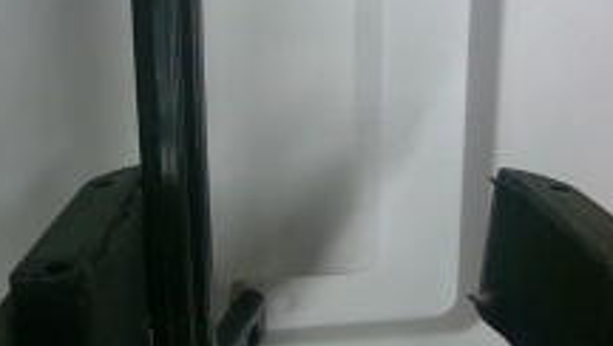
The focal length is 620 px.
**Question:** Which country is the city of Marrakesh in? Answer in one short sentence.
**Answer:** Marrakesh is in Morocco.

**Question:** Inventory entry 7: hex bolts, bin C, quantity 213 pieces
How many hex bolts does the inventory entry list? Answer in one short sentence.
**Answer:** The entry lists 213 hex bolts.

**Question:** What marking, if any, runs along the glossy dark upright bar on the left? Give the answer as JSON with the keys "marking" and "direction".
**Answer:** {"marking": "light streaks of reflection", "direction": "lengthwise"}

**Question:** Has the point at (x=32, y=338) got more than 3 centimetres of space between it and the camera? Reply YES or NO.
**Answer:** YES

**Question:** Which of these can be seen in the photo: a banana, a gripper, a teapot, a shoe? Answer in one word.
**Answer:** Gripper

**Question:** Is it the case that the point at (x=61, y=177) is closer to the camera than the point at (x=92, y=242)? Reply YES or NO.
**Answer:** NO

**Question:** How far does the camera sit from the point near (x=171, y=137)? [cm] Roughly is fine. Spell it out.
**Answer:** nine centimetres

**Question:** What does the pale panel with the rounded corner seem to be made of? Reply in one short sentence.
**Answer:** It seems to be made of smooth plastic.

